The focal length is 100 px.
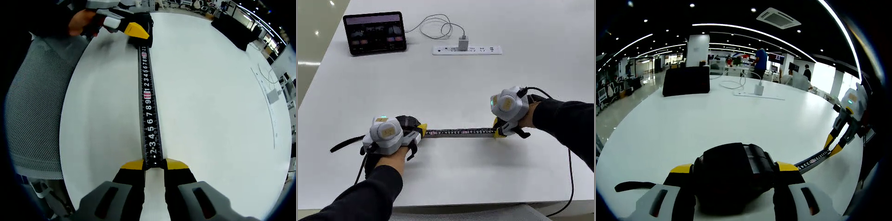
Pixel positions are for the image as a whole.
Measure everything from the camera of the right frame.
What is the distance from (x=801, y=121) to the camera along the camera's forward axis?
32.2cm

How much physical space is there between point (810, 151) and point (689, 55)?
5529mm

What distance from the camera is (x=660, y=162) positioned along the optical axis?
0.387ft

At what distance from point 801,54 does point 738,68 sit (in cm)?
436.9

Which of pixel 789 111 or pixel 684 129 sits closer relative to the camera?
pixel 684 129

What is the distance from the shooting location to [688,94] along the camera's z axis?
0.392 metres

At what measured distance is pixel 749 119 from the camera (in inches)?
10.96

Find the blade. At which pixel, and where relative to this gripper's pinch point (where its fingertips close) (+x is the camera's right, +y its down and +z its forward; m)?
(812, 160), offset (0.157, 0.037, 0.036)

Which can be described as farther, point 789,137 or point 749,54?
point 749,54

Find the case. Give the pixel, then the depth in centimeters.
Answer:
[734, 173], 5.9 centimeters

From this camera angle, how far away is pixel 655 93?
0.368 m

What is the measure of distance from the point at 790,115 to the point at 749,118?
18.5 centimetres

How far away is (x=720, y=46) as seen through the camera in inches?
201.01

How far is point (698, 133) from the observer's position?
0.201 metres

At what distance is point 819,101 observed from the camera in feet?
2.736

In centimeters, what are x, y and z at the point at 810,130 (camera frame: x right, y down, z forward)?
(25.2, 4.9, 27.3)

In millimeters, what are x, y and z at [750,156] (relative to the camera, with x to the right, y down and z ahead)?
(9, 32, 72)

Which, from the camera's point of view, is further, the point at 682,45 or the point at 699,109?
the point at 682,45

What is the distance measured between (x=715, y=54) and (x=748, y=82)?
6063 mm
